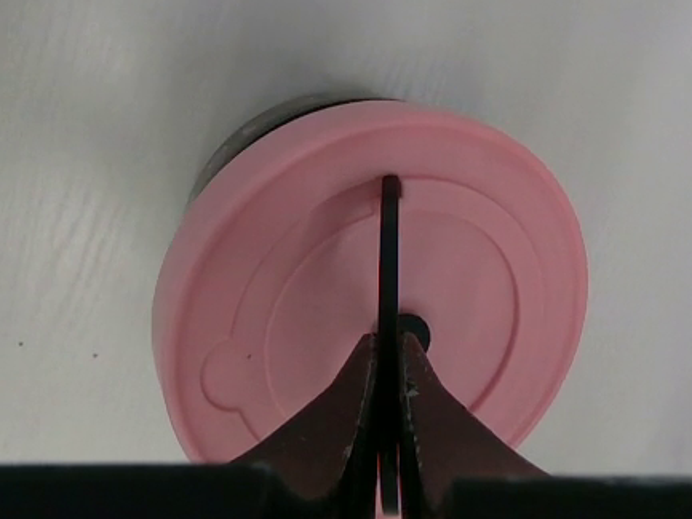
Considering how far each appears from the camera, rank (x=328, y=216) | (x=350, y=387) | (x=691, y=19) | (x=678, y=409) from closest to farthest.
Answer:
1. (x=350, y=387)
2. (x=328, y=216)
3. (x=691, y=19)
4. (x=678, y=409)

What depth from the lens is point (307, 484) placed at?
2.64 inches

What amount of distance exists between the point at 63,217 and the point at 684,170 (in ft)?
0.88

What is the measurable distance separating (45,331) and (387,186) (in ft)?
0.51

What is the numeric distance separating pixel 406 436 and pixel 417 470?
0.039ft

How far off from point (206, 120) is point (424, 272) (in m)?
0.11

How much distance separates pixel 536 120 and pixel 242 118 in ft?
0.40

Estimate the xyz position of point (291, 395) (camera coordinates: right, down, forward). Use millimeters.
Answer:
(-14, 37, 172)

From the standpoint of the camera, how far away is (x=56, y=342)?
24.1 centimetres

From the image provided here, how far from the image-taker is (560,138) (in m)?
0.27

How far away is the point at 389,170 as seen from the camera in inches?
6.07

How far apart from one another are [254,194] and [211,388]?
0.05 m

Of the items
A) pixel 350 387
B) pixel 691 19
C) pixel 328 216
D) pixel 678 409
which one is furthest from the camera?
pixel 678 409

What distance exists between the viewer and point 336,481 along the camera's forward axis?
68 mm

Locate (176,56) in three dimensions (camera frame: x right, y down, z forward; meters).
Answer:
(-0.057, -0.069, 0.219)

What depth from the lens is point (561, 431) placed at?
320 mm

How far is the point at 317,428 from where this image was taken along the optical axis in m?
0.09

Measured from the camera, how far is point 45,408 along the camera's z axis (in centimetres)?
24.7

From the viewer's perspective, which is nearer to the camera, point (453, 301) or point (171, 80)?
point (453, 301)

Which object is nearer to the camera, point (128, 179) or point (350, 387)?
point (350, 387)

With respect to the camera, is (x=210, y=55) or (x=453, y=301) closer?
(x=453, y=301)

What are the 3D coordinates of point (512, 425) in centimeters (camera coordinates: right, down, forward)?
(5.3, 5.3, 19.4)

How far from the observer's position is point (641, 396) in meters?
0.33
